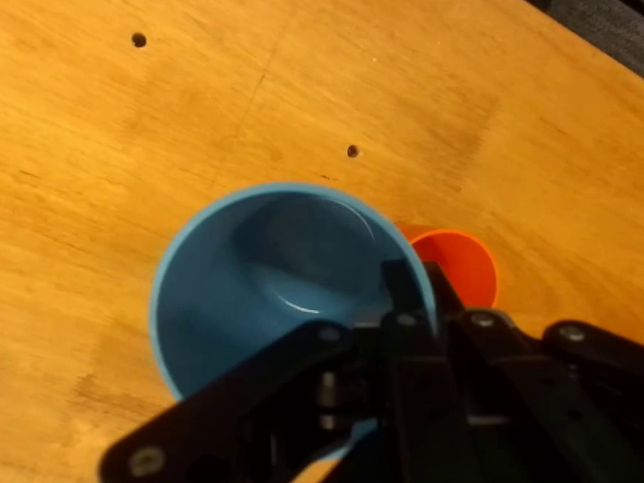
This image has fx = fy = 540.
Along the camera's viewing axis, the point at (506, 178) is 0.432 m out.
Along the camera's viewing axis, the point at (63, 78) is 0.356 m out.
From the camera's viewpoint, the closer of the blue cup at (261, 280) and the orange cup at (470, 265) is the blue cup.
In the depth comparison of the point at (602, 374) and the point at (493, 248), the closer one is the point at (602, 374).
